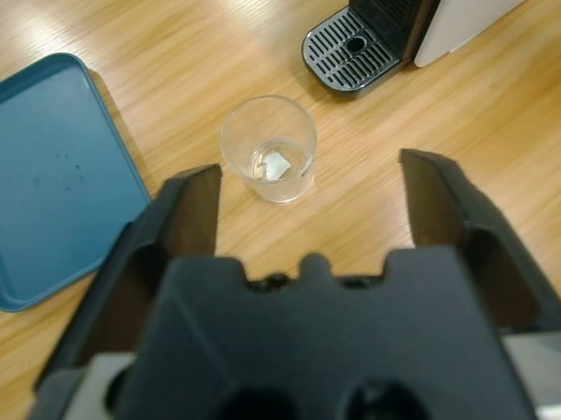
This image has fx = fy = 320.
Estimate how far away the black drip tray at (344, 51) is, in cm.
32.9
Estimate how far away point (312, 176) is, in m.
0.30
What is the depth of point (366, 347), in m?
0.04
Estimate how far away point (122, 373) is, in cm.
5.0
